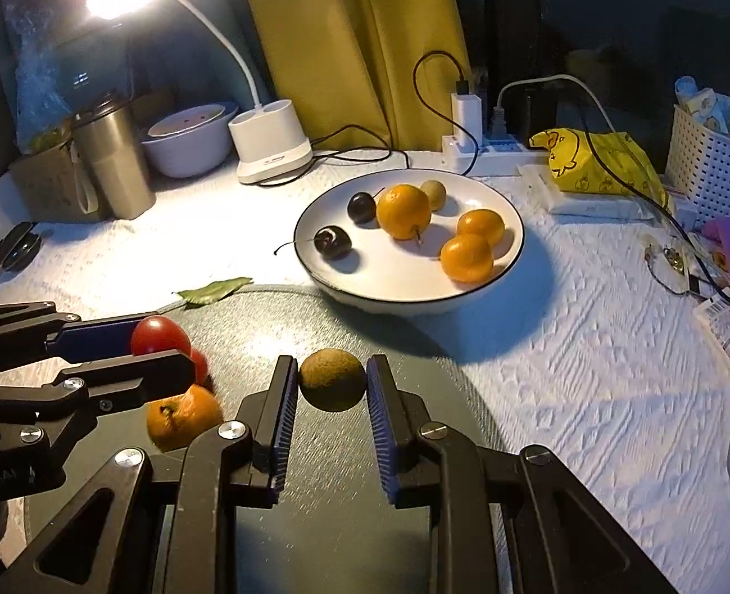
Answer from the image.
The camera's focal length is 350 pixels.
Q1. Determine the distance from the spot at (440, 341) to the spot at (489, 129). Report lengths in centimetres.
A1. 29.9 cm

Q2. How far off is the spot at (293, 211) from whoever took this picture? Report lengths in centimetres.
A2. 34.4 cm

Q3. If you stretched a string from the spot at (54, 127) straight to the spot at (98, 451), how long would it be? Report lengths in centimetres.
A3. 46.9 cm

Q4. camera to the spot at (54, 127) distance pls
Report lengths in centimetres.
A4. 30.6 cm

Q5. how far away is the spot at (440, 341) from the camera in this shot
Report lengths in centimetres.
A5. 21.2 cm

Q6. Is the spot at (489, 129) in excess of 25 cm from the lens? Return a boolean.
A6. true

Q7. How far is the spot at (98, 451) from me, looking through this camera? Report lengths in centimetres.
A7. 16.1 cm

Q8. From where the camera is, is the spot at (327, 201) the more distant one compared to the spot at (259, 331)? Return a boolean.
A8. true

